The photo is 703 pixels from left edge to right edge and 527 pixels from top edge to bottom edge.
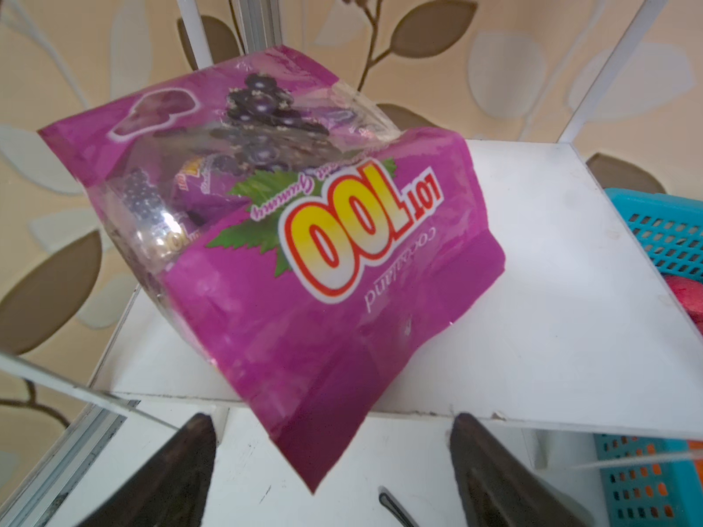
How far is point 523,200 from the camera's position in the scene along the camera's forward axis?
0.207m

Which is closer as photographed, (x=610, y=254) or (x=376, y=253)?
(x=376, y=253)

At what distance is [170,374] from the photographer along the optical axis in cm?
13.1

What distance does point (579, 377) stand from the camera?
0.468 feet

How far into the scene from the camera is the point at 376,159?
0.110 m

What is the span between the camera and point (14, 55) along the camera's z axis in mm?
168

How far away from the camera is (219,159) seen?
0.333 feet

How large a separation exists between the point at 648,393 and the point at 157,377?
8.73 inches

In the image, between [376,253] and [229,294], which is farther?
[376,253]

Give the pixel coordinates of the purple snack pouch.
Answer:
[324, 255]

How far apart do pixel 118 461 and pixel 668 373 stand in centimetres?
37.4

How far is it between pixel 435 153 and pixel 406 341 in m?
0.074

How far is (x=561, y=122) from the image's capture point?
1.030 feet

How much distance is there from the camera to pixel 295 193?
3.62 inches

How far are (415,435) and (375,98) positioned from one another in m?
0.353

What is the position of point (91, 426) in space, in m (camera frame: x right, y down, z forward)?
(-0.253, 0.148, 0.270)

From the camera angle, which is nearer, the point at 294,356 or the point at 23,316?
the point at 294,356

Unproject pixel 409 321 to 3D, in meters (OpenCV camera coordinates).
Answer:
(0.024, 0.022, 0.123)
